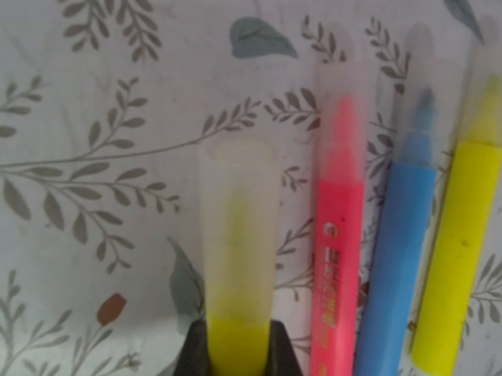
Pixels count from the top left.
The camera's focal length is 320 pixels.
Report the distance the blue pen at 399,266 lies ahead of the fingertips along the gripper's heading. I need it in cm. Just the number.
2.6
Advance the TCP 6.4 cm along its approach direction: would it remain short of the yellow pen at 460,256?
No.
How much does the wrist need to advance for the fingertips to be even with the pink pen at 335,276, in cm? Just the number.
1.9
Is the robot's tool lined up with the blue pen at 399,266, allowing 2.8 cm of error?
No.
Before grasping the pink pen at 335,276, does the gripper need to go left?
No.
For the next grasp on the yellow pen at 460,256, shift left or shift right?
right
